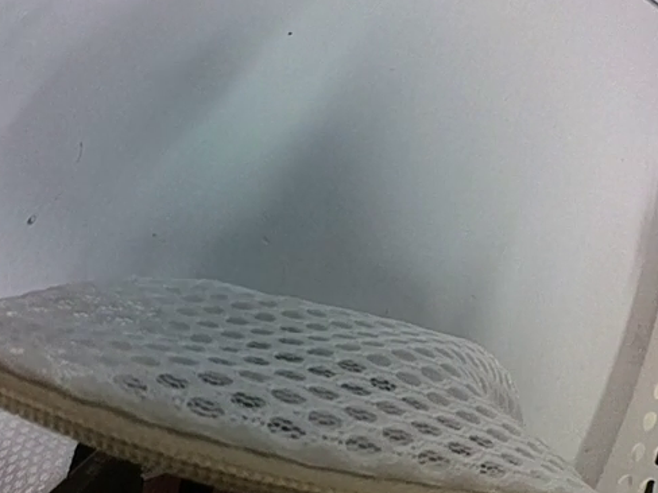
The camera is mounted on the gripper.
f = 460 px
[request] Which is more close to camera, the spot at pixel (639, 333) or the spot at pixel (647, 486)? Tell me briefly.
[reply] Pretty sure it's the spot at pixel (647, 486).
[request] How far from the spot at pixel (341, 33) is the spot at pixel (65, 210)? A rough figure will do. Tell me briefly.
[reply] About 0.16m, straight-line.
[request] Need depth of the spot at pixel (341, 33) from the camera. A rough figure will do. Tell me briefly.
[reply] 0.22m, roughly.
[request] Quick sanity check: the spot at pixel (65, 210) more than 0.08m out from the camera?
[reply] Yes
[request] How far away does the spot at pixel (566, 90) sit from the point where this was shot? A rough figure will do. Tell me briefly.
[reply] The spot at pixel (566, 90) sits about 0.23m away.
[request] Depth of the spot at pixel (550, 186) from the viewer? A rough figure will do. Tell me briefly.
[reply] Depth: 0.21m.
